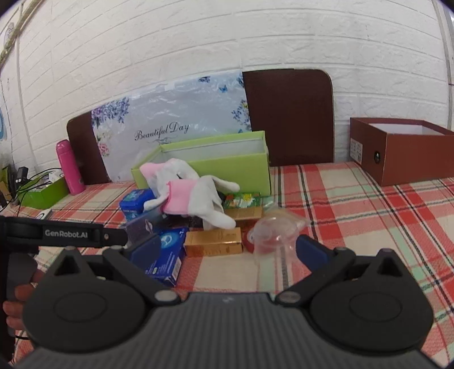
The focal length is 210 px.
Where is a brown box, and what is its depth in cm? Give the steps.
Location: (215, 242)
Edges: (184, 245), (241, 240)
Size in the image = √((241 - 184)² + (245 - 240)²) = 57 px
Physical size ≈ 7.9 cm
Depth = focal length · physical size / size in the image = 210 · 7.9 / 57 = 29.1 cm
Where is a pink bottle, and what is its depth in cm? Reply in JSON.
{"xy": [65, 154], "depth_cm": 55.4}
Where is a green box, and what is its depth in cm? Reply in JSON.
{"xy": [237, 158], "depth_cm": 36.2}
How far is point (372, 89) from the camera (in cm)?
41.5
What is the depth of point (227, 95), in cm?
47.1
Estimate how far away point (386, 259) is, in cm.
6.8
